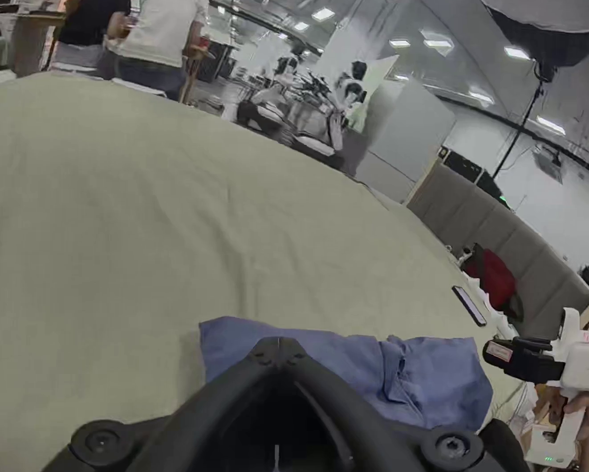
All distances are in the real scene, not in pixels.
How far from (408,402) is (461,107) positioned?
9218 millimetres

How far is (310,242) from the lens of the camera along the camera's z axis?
455 millimetres

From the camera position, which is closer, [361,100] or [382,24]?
[361,100]

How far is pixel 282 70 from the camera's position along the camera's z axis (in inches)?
123.45

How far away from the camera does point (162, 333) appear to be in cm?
18.4

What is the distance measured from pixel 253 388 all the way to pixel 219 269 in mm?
216

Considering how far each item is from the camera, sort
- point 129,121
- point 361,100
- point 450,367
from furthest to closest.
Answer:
point 361,100 > point 129,121 > point 450,367

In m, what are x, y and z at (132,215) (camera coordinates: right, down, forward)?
(-0.200, -0.025, 0.270)

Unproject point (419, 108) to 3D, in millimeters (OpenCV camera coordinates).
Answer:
(1689, -1689, 2861)

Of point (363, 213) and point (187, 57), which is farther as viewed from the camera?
point (187, 57)

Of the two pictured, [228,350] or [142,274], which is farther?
[142,274]

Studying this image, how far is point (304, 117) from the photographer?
4.01m

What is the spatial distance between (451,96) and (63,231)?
31.886 ft

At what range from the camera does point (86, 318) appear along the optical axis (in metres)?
0.15

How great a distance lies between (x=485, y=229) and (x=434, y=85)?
913.8 cm

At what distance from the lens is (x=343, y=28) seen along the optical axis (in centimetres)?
444.1

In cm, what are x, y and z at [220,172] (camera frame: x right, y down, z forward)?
(-15.5, -13.3, 50.3)

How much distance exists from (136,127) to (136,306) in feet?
1.62

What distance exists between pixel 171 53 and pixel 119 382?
4.644ft

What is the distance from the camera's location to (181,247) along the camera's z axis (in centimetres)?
27.7

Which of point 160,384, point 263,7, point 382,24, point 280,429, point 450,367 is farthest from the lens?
point 263,7

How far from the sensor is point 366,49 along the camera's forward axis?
15.382 ft

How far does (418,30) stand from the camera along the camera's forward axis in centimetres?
507.2
